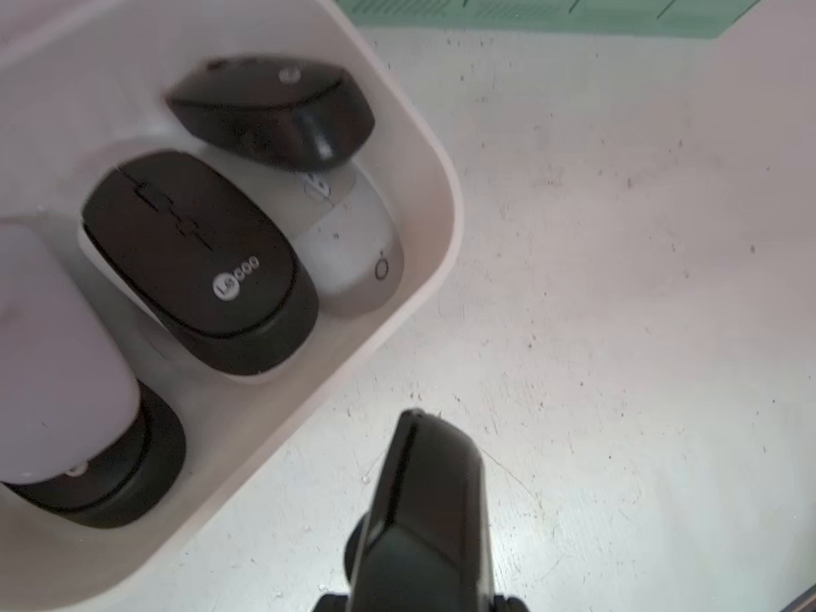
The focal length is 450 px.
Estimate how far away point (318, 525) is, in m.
0.237
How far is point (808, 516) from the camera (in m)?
0.356
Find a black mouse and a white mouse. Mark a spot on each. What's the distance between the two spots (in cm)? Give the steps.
Black mouse: pixel (186, 246), depth ≈ 18.0 cm
White mouse: pixel (21, 373), depth ≈ 16.9 cm
Offset across the image ≈ 7.4 cm
Depth offset = 18.0 - 16.9 = 1.1 cm
Total distance = √(offset across the image² + depth offset²) = √(7.4² + 1.1²) = 7.5 cm
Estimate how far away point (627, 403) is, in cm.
30.9
